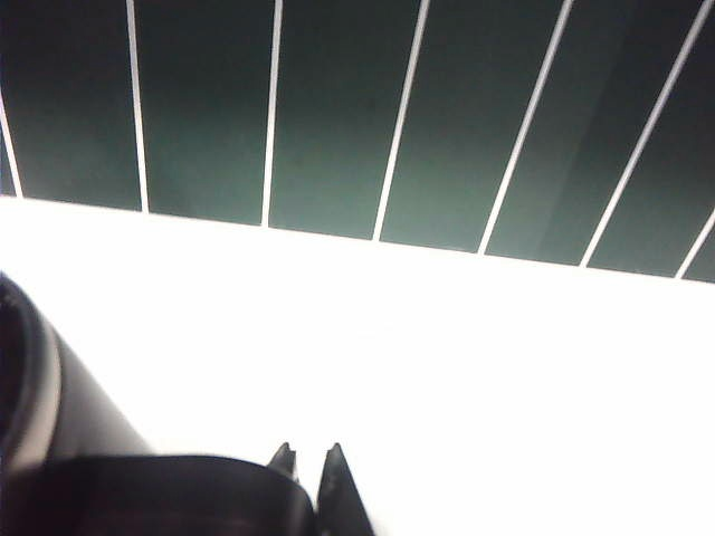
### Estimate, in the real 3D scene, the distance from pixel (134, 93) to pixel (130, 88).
3 mm

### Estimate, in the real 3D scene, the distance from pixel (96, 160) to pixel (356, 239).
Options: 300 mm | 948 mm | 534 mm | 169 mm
169 mm

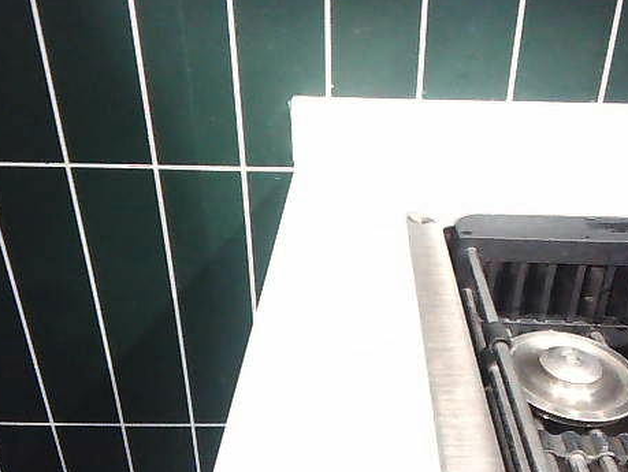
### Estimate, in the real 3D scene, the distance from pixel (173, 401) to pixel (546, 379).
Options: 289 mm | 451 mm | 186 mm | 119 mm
451 mm

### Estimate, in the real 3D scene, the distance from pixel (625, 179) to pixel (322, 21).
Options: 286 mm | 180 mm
286 mm

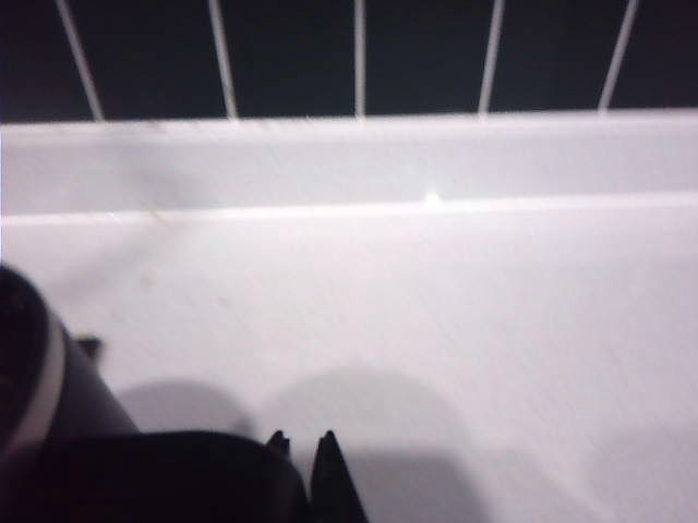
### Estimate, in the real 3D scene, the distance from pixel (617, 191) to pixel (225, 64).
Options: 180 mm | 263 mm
263 mm

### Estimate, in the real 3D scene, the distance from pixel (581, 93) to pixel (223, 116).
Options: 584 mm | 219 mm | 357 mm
219 mm

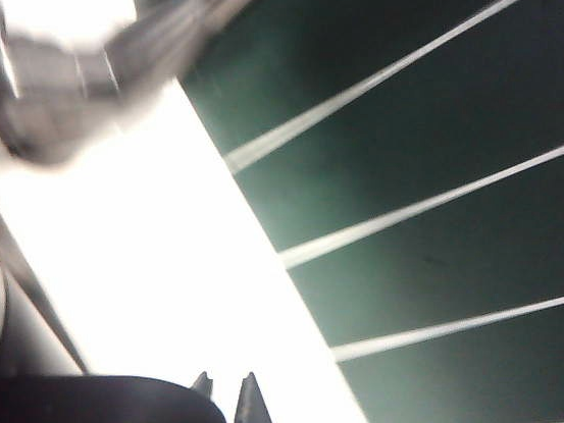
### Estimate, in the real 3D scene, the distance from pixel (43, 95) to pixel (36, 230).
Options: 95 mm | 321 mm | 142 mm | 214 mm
95 mm

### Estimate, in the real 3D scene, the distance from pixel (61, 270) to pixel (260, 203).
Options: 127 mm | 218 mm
127 mm

